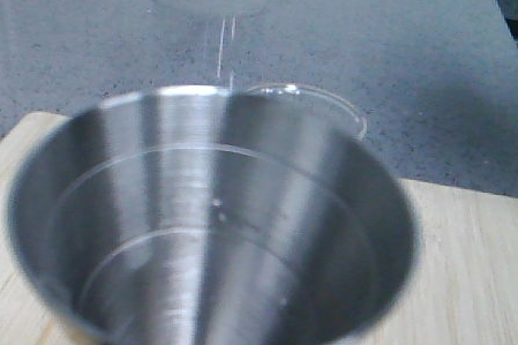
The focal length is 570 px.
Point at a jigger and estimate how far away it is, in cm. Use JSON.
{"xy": [215, 240], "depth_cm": 9.4}
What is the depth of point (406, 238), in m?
0.066
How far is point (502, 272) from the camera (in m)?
0.241
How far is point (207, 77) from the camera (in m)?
0.401
